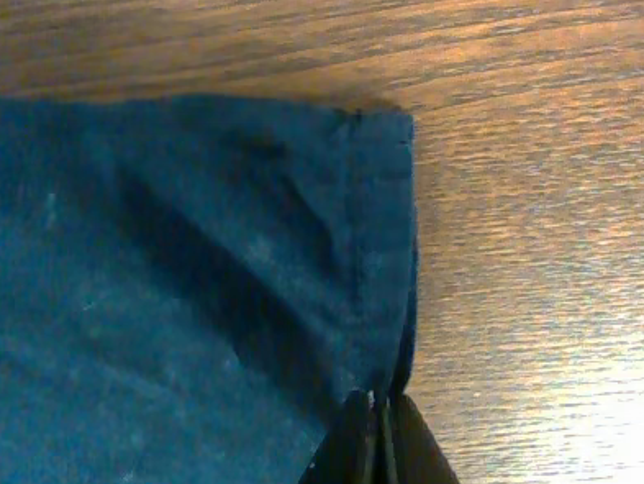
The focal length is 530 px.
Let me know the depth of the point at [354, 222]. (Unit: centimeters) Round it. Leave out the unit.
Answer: 12
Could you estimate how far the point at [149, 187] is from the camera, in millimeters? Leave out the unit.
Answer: 130
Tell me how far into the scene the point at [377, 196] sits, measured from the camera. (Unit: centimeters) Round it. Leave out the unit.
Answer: 12
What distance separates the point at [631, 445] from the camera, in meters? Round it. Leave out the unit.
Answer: 0.11
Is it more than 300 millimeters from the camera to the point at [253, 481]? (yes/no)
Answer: no
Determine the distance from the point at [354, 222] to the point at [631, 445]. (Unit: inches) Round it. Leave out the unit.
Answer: 3
